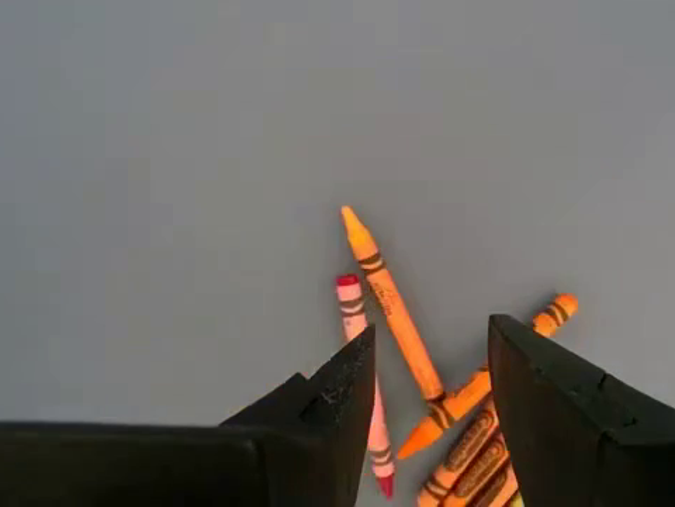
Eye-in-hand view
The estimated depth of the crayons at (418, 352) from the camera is 18.5 centimetres.
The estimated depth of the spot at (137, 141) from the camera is 18.0 centimetres.
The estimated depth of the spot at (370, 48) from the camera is 18.0 centimetres.
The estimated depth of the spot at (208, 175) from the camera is 18.2 centimetres.
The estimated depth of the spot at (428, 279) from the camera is 19.0 centimetres.
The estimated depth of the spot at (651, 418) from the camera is 5.5 centimetres.
